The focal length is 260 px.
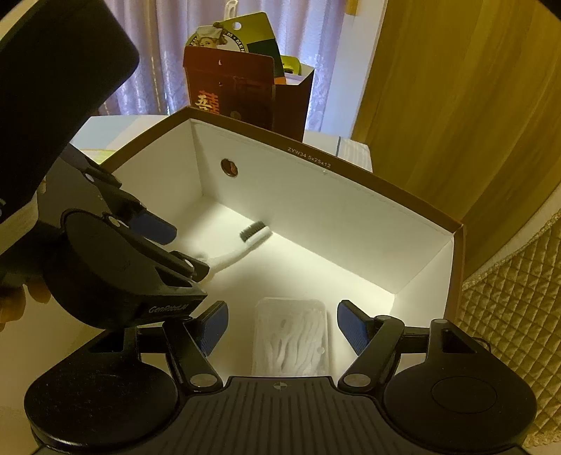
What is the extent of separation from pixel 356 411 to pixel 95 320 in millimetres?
77

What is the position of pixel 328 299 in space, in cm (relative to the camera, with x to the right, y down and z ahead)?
(4.5, 5.2, 23.6)

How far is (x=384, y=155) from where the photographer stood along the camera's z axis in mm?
404

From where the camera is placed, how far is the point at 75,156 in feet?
0.37

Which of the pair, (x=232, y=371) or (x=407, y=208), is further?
(x=232, y=371)

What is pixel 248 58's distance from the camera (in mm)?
164

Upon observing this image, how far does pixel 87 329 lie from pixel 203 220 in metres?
0.17

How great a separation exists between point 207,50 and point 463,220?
56.6 cm

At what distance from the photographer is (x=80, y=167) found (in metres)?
0.11

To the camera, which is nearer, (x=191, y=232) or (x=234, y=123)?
(x=234, y=123)

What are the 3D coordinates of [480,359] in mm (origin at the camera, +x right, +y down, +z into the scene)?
(59, 34, 54)

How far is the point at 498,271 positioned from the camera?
434 mm

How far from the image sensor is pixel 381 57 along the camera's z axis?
0.897 feet

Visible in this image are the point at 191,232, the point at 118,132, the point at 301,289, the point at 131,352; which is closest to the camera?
the point at 131,352

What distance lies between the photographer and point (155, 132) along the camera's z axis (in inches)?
7.37

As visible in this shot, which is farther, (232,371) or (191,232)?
(191,232)

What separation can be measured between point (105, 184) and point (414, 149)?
43.2 cm

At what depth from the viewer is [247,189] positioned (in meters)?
0.25

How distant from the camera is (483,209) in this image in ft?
1.43

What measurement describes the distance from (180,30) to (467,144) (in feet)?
4.12

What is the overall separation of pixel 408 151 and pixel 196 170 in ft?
1.11

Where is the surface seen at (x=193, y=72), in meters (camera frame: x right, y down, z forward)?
(-0.081, -0.160, 0.199)

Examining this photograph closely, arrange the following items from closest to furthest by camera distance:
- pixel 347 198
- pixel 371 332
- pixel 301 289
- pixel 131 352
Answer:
1. pixel 131 352
2. pixel 371 332
3. pixel 347 198
4. pixel 301 289
